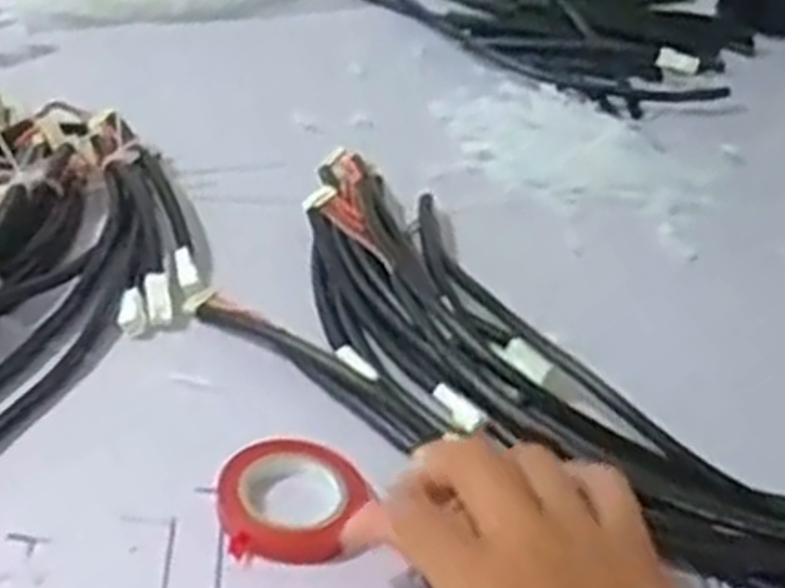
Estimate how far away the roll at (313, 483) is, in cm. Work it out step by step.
Edges: (215, 499), (373, 499)
Actual size ≈ 6.3 cm
Apparent size = 373 - 215 = 158 px
Focal length ≈ 1120 px
Distance = focal length × actual size / apparent size = 1120 × 6.3 / 158 = 44.7 cm
